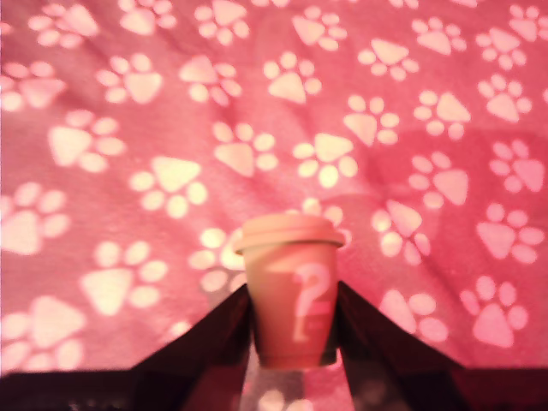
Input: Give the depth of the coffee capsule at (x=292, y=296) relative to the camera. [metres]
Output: 0.108 m.
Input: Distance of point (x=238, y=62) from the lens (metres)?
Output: 0.212 m.
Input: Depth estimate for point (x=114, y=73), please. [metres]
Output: 0.199 m.
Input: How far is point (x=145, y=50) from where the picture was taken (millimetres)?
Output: 206 mm.
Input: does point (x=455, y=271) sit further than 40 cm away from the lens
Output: No.
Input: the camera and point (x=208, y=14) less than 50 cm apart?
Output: Yes.
